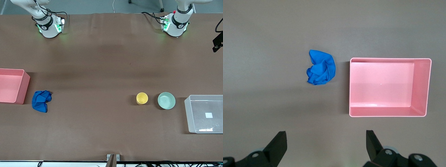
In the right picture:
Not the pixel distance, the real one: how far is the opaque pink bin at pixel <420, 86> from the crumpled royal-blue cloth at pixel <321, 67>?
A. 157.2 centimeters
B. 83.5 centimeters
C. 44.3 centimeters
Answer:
C. 44.3 centimeters
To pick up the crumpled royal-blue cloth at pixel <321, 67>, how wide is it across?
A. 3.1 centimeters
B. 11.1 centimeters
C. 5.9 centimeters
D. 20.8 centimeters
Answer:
B. 11.1 centimeters
